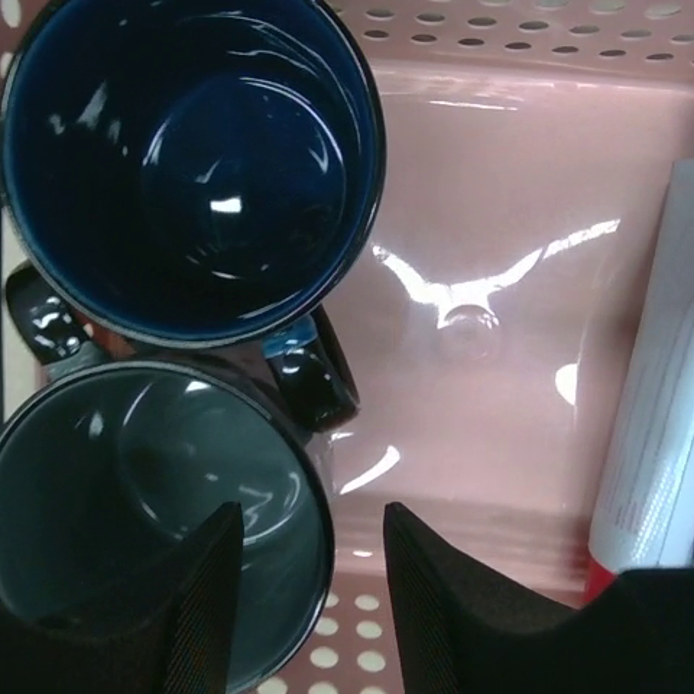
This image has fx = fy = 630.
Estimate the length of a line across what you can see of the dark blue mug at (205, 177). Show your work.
Actual size: about 8.8 cm
Endpoints: (0, 177), (382, 177)
Size in pixels = 382 - 0 = 382 px
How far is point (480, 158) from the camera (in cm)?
22.1
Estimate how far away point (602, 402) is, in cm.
23.4
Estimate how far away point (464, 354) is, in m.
0.23
